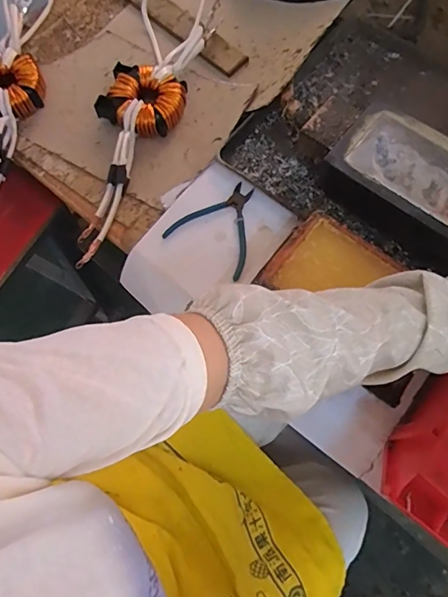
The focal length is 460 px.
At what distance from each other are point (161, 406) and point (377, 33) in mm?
812

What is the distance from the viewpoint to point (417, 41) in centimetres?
80.3

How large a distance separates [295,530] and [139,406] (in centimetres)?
42.5

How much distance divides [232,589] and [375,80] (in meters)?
0.757

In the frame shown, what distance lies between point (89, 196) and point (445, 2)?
2.538ft

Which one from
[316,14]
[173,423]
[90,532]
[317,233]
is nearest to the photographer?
[90,532]

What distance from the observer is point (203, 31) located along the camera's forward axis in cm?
73.8

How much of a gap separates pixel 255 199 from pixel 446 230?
0.846 feet

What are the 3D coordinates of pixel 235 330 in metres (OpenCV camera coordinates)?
(0.007, 0.020, 0.313)

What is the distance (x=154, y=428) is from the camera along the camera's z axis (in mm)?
281

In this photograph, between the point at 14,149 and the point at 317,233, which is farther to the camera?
the point at 14,149

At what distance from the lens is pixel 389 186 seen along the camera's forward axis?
0.599 metres

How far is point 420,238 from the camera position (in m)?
0.643

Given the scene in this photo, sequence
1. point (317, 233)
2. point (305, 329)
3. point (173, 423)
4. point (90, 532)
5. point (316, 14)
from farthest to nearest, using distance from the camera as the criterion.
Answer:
1. point (316, 14)
2. point (317, 233)
3. point (305, 329)
4. point (173, 423)
5. point (90, 532)

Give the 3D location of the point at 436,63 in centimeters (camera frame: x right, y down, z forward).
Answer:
(37.6, -41.7, 78.0)

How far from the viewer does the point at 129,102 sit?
69.3cm

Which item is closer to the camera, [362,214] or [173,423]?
[173,423]

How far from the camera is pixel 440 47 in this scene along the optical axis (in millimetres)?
798

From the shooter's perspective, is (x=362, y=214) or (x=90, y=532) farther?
(x=362, y=214)

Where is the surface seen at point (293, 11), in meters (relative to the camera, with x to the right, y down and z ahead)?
(0.127, -0.525, 0.784)

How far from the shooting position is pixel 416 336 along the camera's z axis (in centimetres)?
39.0

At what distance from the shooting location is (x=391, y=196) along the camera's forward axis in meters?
0.597

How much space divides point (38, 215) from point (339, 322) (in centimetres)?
56.6
